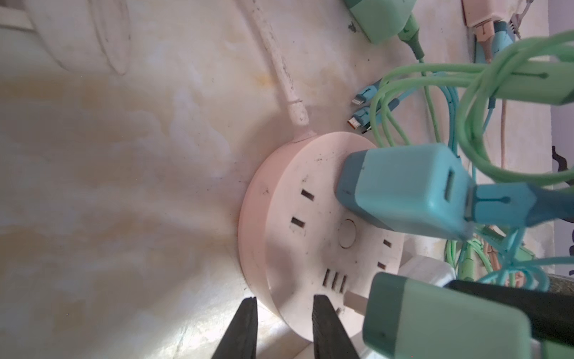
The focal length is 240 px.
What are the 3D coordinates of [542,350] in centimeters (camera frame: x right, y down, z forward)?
(7.1, 4.4, 6.8)

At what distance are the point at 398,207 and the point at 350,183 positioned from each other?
2.5 centimetres

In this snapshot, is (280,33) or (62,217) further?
(280,33)

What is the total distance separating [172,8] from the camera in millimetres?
105

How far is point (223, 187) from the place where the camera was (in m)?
0.119

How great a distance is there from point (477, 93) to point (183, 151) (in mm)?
130

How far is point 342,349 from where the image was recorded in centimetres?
6.7

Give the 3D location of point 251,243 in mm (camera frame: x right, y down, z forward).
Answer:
(-16, 27, 108)

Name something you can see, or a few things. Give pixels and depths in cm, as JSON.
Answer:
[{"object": "bare prong", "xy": [355, 300], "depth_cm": 12.1}]

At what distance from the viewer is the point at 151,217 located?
0.102m

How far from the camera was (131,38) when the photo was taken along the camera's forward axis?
97mm

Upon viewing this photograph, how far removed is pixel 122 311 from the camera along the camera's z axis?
9.7 centimetres

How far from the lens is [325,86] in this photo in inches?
6.12

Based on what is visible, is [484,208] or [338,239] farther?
[338,239]

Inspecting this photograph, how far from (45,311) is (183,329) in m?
0.050

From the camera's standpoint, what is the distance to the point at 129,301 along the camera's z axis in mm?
98

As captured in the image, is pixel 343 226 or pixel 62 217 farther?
pixel 343 226

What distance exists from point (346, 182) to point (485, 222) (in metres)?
0.054
